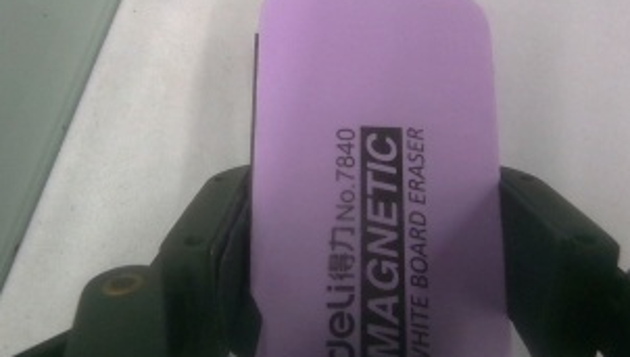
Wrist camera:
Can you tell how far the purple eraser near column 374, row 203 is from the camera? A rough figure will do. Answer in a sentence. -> That's 8 cm.
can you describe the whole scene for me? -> a purple deli magnetic whiteboard eraser sits between two dark gripper fingers, with its printed text running sideways. behind it is a plain whitish surface, and there's a grey-green area in the upper left corner.
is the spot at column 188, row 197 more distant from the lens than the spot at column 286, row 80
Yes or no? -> Yes
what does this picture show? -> it shows a purple magnetic whiteboard eraser between the dark fingers of a gripper, over a pale surface.
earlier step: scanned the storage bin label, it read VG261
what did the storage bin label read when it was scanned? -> it read VG261
